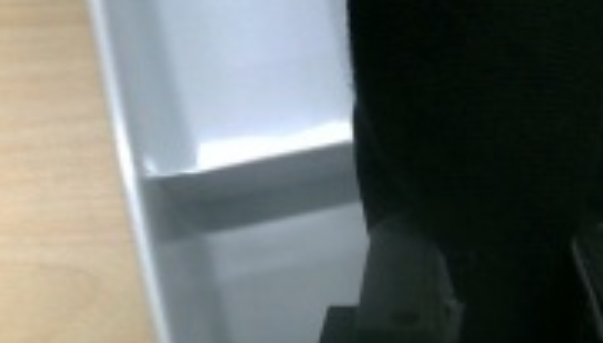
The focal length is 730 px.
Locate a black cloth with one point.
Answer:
(521, 141)

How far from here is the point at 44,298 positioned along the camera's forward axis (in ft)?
0.72

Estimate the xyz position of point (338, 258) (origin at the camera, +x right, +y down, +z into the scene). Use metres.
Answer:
(0.012, 0.027, 0.226)

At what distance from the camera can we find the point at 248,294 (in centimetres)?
22.2

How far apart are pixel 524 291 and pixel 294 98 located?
150 mm

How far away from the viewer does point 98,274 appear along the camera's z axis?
0.22m

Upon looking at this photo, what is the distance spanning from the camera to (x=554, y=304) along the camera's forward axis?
9.0 centimetres

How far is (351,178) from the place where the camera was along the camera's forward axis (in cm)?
22.9

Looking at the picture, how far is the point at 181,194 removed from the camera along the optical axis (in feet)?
0.66

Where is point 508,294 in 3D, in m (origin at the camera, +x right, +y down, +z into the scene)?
(0.027, 0.016, 0.091)

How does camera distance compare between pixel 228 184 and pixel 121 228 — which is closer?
pixel 228 184

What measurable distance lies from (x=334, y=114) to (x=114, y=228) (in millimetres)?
74

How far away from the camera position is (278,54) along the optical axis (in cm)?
23.4

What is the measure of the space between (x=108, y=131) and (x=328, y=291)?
8.0 centimetres

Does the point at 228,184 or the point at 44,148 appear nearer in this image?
the point at 228,184

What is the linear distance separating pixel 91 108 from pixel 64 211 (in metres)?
0.03

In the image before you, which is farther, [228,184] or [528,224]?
[228,184]

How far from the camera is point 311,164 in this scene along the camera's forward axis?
0.20 m
